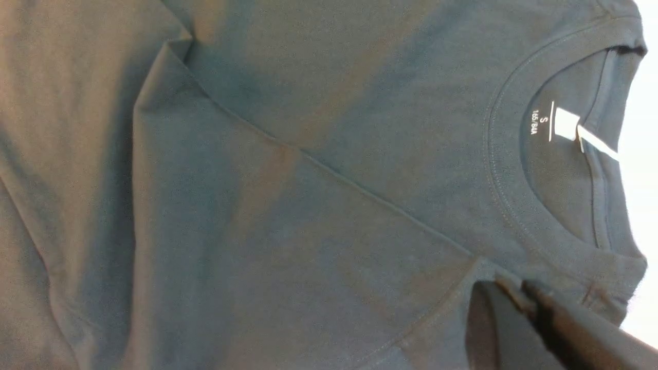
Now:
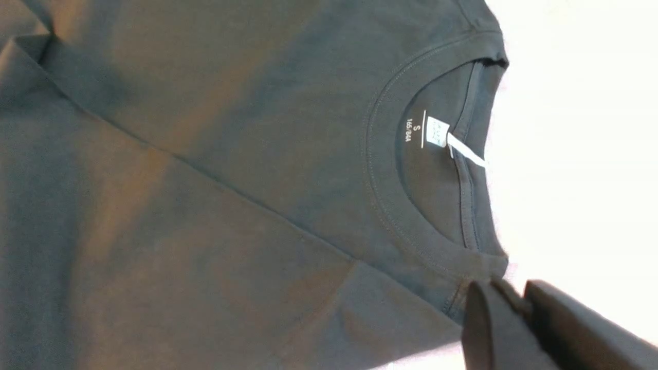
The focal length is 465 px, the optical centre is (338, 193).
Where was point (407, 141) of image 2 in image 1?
[533, 133]
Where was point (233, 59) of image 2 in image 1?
[355, 57]
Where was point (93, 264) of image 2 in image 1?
[231, 248]
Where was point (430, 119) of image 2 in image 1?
[558, 110]
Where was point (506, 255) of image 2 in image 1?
[643, 257]
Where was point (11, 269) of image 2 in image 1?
[164, 249]
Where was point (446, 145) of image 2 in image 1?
[576, 138]
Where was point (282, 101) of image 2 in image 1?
[402, 96]
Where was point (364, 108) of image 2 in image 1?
[486, 101]
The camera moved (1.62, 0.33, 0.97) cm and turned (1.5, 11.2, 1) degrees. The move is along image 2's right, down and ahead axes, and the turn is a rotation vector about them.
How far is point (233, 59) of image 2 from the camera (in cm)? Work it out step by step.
Match in image 1: (355, 57)
Lens distortion: small
Corrected for the turn = (355, 57) rotated by (-1.5, -11.2, -1) degrees = (261, 69)
Shift in x = 261 - 233 = 28 px
Pixels from centre = 261 - 338 = -77 px
Depth = (focal length * move right - pixels from centre * move ahead) / shift = (465 * 1.62 - (-77) * 0.97) / 28 = (753.3 - (-74.69)) / 28 = 827.99 / 28 = 29.6 cm
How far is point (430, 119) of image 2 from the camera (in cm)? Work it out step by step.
Match in image 1: (558, 110)
Lens distortion: small
Corrected for the turn = (558, 110) rotated by (-1.5, -11.2, -1) degrees = (453, 125)
Shift in x = 453 - 430 = 23 px
Pixels from centre = 453 - 338 = 115 px
Depth = (focal length * move right - pixels from centre * move ahead) / shift = (465 * 1.62 - 115 * 0.97) / 23 = (753.3 - 111.55) / 23 = 641.75 / 23 = 27.9 cm
